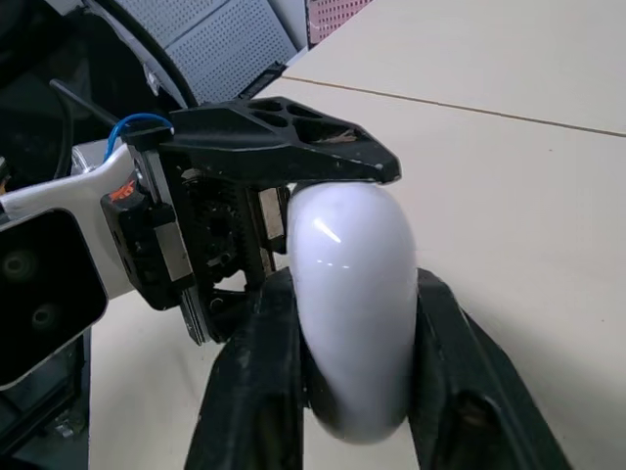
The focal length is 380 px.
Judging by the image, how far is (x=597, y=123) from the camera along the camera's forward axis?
0.240 metres

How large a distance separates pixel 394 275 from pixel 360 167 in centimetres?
2.3

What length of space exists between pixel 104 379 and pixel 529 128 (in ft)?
1.190

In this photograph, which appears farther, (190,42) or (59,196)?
(190,42)

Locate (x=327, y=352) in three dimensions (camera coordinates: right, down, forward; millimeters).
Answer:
(2, 19, 63)

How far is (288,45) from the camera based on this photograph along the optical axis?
108.9 centimetres

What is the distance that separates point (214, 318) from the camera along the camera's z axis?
0.423ft

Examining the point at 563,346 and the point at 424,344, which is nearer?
the point at 424,344

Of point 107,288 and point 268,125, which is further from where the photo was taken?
point 107,288

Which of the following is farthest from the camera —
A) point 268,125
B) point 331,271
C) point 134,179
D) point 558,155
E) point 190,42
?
point 190,42

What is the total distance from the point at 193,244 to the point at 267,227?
0.082 ft

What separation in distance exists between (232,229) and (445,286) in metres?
0.077

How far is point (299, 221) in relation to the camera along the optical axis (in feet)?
0.218

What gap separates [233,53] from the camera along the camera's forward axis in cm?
103.0

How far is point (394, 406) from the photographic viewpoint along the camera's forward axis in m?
0.066

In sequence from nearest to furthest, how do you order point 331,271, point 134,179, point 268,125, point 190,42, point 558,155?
point 331,271 < point 268,125 < point 134,179 < point 558,155 < point 190,42

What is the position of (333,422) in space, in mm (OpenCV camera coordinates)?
(4, 33, 67)

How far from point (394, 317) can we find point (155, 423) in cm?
23.3

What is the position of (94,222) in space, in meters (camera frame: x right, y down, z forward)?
(-0.080, -0.005, 0.141)

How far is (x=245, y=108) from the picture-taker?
10.1cm

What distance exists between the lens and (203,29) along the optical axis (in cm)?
98.2

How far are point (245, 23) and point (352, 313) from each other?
1135mm

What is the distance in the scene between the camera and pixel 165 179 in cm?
11.4
